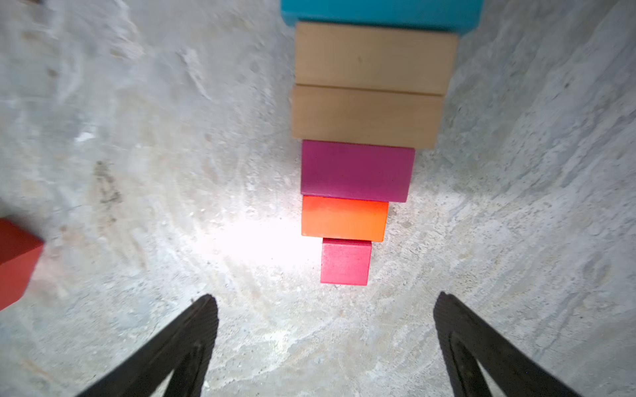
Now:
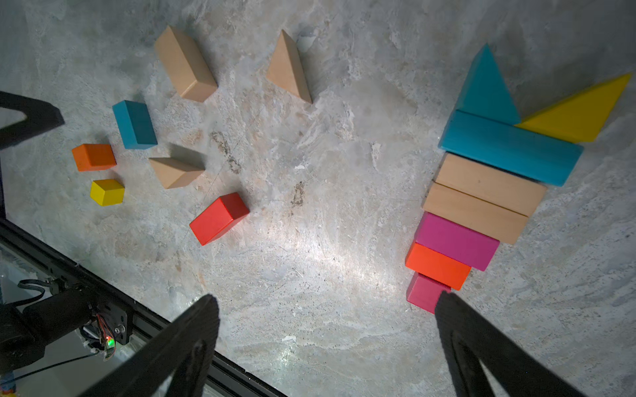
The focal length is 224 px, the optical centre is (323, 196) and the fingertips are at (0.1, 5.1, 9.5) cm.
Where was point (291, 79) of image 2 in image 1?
out of view
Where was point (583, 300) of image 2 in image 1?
[530, 194]
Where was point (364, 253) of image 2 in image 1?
[246, 238]
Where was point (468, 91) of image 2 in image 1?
out of view
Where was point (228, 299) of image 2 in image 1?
[90, 375]
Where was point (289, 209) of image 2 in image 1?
[105, 215]
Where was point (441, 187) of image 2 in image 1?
[308, 90]
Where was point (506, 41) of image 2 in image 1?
out of view
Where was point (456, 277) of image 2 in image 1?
[374, 224]
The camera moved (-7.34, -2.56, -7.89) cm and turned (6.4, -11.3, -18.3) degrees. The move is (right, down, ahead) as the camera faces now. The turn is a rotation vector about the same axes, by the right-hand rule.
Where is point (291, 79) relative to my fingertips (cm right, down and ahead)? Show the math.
Match in image 1: out of view, so can't triangulate
Depth ≈ 20.5 cm
Right of the camera ≈ -3.0 cm
Down from the camera ≈ -10.0 cm
Offset = (right, down, depth) - fingertips = (-3.0, -10.0, 20.5) - (0.1, 5.1, 9.5) = (-3.1, -15.1, 11.0) cm
Between the fingers? no
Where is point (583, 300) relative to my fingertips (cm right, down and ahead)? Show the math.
Match in image 1: (530, 194)
Lens distortion: small
Without the rotation = (530, 194) rotated by (-6.4, 11.3, 18.3) degrees = (620, 313)
Parallax in x = 620 - 583 = 37 px
Pixels from centre = 620 - 323 = 297 px
Depth = (focal length * move right - pixels from centre * move ahead) / parallax = (224 * (-7.34) - 297 * (-7.89)) / 37 = (-1644.16 - (-2343.33)) / 37 = 699.17 / 37 = 18.9 cm
Right of the camera ≈ 22.0 cm
Down from the camera ≈ 8.3 cm
Offset = (right, down, depth) - fingertips = (22.0, 8.3, 18.9) - (0.1, 5.1, 9.5) = (21.9, 3.2, 9.4) cm
Between the fingers? no
